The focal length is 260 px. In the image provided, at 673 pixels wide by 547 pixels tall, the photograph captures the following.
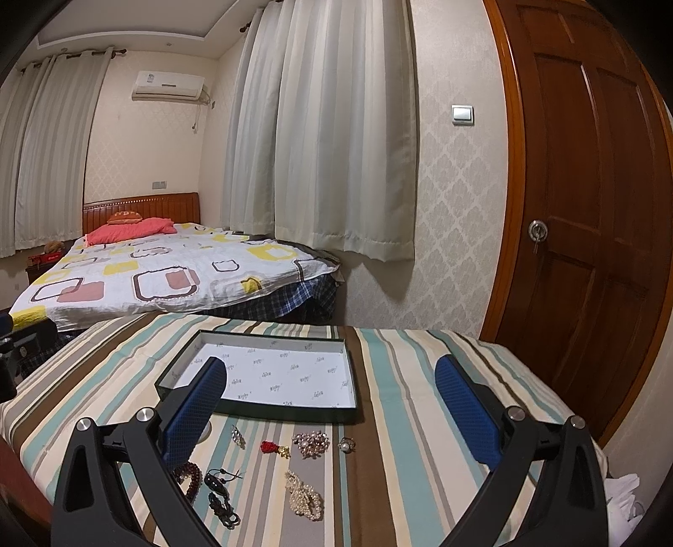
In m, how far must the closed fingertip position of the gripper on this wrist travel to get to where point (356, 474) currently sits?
0.24

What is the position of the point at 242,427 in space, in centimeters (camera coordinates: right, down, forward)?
(-12.8, 20.7, 32.9)

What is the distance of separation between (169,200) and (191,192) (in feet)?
1.01

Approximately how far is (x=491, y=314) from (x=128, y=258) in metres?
1.67

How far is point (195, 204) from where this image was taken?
2567 mm

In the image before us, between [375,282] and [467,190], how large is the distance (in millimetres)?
570

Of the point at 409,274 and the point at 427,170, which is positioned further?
the point at 409,274

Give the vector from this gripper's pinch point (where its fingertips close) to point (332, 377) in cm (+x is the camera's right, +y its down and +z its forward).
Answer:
(0.7, 13.1, 33.9)

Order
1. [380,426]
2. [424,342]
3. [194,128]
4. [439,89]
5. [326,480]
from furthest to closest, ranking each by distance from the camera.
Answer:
[194,128]
[439,89]
[424,342]
[380,426]
[326,480]

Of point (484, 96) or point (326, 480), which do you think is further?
point (484, 96)

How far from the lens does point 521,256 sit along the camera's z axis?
68.4 centimetres

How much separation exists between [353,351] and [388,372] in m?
0.10

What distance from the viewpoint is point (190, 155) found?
2383mm

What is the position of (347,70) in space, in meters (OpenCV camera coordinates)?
(0.091, -1.055, 0.908)

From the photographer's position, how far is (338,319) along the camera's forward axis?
1369 millimetres

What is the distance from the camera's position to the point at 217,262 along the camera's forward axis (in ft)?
3.45

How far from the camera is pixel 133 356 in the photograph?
433mm

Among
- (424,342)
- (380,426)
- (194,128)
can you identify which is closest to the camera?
(380,426)

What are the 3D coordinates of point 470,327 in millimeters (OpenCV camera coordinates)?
(545, 148, 872)

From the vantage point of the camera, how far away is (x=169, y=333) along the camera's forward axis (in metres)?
0.55

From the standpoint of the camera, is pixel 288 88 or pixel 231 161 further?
pixel 231 161

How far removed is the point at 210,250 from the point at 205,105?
7.713 ft

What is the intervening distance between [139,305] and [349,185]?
0.96 meters

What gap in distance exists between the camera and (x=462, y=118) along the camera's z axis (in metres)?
0.71

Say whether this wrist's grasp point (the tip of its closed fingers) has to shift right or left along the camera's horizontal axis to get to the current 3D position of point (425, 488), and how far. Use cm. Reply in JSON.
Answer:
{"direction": "right", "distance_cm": 12.1}

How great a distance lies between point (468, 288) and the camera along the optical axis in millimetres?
856

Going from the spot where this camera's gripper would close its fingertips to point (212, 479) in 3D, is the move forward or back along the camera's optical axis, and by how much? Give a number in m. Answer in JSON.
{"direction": "forward", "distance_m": 0.092}
